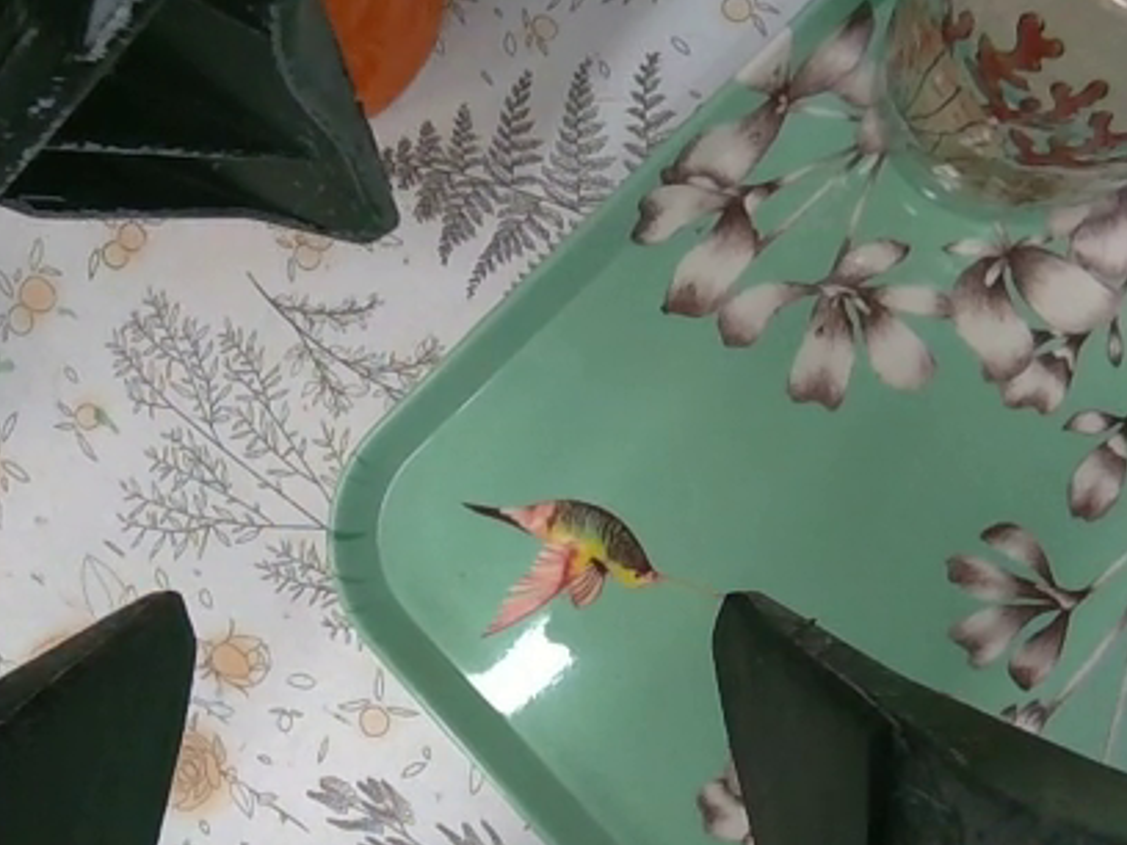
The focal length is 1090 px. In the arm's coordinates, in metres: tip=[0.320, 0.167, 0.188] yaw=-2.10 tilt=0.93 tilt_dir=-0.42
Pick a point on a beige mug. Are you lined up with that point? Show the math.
Beige mug: pixel (1114, 9)
Where the gripper would land, going straight down: (540, 578)
Gap right in the picture ≈ 0.102 m
Gap up in the picture ≈ 0.093 m
Picture right, in the arm's axes = (cos(yaw), sin(yaw)) = (cos(-2.10), sin(-2.10)) = (-0.505, -0.863)
Picture up, in the arm's axes = (-sin(yaw), cos(yaw)) = (0.863, -0.505)
Move = gap right · picture right + gap up · picture up = 0.102 · (-0.505, -0.863) + 0.093 · (0.863, -0.505) = (0.029, -0.135) m
Target = tip + move = (0.320, 0.167) + (0.029, -0.135) = (0.349, 0.032) m
Distance to move = √(0.029² + (-0.135)²) = 0.138 m
Lined up (within 0.02 m)? 0.138 ≥ 0.02, so no
